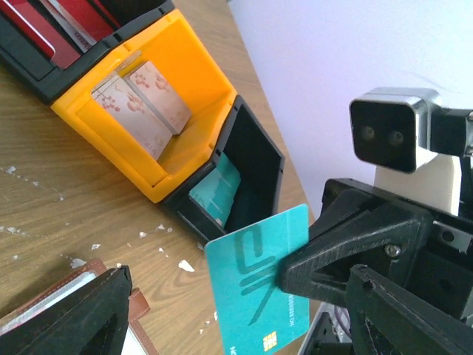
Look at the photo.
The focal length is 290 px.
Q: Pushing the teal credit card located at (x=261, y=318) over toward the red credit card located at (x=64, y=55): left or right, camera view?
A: left
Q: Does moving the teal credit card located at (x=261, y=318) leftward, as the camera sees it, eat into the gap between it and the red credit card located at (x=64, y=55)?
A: yes
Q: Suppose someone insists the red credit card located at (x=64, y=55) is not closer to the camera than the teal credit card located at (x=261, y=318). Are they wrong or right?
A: right
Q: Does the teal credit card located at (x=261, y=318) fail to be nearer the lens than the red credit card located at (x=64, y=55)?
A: no
